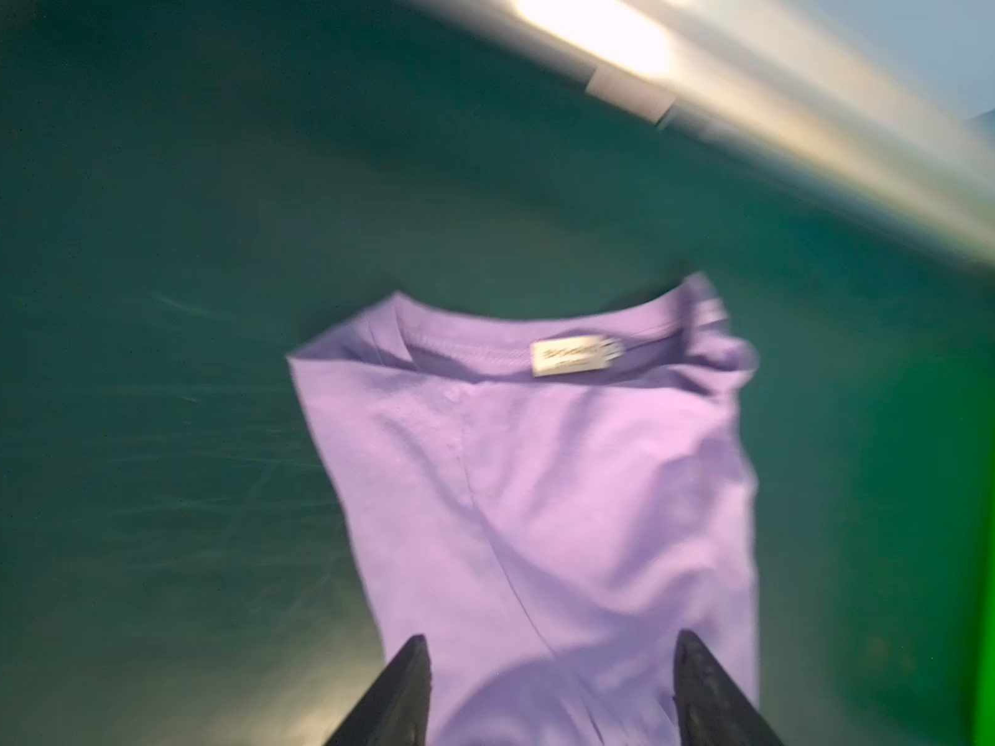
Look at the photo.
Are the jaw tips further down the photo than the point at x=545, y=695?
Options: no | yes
no
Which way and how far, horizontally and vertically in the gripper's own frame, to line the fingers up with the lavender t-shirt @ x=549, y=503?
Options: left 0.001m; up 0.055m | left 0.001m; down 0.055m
left 0.001m; down 0.055m
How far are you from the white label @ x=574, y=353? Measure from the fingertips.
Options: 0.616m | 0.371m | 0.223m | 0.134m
0.134m
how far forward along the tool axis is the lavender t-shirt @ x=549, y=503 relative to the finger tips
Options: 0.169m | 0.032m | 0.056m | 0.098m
0.098m
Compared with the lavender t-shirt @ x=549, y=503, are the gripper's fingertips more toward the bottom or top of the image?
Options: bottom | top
bottom
